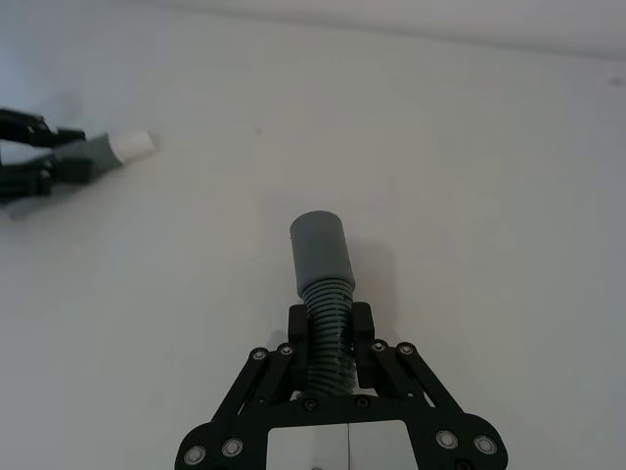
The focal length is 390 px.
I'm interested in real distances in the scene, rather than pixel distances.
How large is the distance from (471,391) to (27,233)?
0.283 metres

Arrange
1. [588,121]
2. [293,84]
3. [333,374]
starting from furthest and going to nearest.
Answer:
[293,84] → [588,121] → [333,374]

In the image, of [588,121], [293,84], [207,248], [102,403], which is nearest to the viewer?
[102,403]

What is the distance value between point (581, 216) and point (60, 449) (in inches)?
11.74

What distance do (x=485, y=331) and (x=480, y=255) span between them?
0.149ft

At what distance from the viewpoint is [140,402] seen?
0.594 ft

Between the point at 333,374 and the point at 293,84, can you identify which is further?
the point at 293,84

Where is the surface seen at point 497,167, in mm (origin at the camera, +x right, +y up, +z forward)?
(121, 45, 254)

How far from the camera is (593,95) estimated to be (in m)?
0.295

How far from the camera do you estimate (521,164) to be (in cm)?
25.5

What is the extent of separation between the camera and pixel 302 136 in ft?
0.937

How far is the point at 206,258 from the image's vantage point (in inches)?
8.95

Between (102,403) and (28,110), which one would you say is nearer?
(102,403)

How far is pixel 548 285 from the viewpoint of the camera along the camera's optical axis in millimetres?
201

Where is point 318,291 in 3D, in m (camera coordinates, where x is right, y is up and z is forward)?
(0.001, -0.024, 0.166)

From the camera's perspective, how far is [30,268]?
0.773 feet

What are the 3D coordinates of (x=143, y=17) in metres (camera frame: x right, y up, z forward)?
(-0.204, 0.258, 0.452)

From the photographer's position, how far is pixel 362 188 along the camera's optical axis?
25.0 cm

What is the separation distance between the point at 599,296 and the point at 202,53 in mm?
382

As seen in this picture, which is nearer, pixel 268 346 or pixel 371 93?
pixel 268 346

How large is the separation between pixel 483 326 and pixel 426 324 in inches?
1.09

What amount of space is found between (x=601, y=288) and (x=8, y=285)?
0.336 m

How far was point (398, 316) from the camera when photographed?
0.194 m
